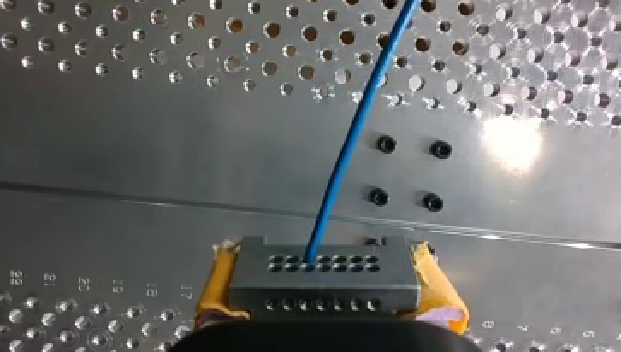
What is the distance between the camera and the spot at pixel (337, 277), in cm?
It's 11cm away.

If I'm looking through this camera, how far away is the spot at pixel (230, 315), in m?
I'd estimate 0.11m.

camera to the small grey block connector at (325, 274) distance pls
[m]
Approximately 0.11m.

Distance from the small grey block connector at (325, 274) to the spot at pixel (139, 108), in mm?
Roughly 208mm.

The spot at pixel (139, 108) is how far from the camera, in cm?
Depth: 28cm.

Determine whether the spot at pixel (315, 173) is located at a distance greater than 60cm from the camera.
No

